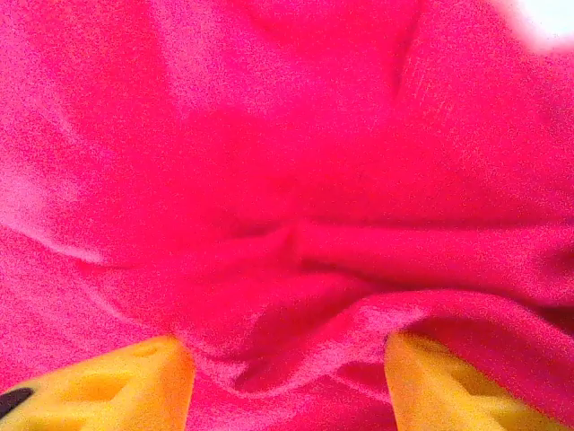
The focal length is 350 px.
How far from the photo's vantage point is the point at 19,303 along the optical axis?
0.129m

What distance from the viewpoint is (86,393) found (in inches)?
2.80

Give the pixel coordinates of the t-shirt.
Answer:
(269, 180)

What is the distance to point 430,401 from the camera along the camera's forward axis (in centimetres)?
6.7

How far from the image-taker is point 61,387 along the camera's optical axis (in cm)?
6.5

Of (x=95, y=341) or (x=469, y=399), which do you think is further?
(x=95, y=341)

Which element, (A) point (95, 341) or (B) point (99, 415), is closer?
(B) point (99, 415)

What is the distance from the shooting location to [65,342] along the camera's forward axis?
0.134 metres

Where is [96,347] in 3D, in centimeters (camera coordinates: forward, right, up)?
(13.3, -7.1, -5.0)

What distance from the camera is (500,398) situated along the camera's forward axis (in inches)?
2.36

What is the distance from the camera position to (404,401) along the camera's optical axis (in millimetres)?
81

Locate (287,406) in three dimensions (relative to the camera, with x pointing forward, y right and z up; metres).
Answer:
(0.128, 0.002, -0.069)

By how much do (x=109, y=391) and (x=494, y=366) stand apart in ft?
0.259

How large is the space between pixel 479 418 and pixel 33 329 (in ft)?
0.489

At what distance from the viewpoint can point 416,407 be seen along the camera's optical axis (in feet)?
0.241

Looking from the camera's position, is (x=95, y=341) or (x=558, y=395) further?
(x=95, y=341)
